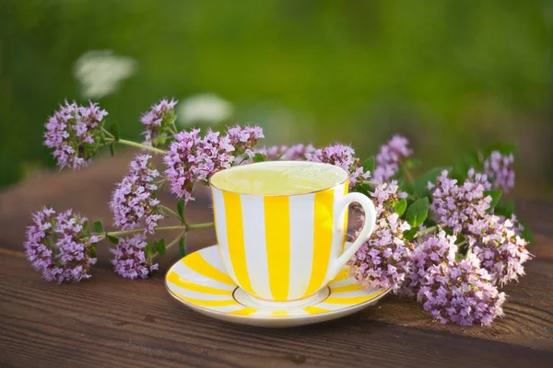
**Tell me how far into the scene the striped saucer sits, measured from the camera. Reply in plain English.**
I'd estimate 0.640 metres.

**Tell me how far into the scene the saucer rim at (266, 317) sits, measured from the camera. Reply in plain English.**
I'd estimate 0.605 metres.

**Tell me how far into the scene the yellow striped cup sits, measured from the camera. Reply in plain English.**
I'd estimate 0.623 metres.

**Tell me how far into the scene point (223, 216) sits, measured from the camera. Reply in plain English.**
I'd estimate 0.636 metres.

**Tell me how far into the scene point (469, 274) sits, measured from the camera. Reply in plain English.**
I'd estimate 0.636 metres.

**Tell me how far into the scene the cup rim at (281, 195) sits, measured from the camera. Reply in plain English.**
I'd estimate 0.612 metres.

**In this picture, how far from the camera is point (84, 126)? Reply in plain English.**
Point (84, 126) sits about 0.715 metres away.

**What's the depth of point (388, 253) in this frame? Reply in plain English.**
Close to 0.645 metres.

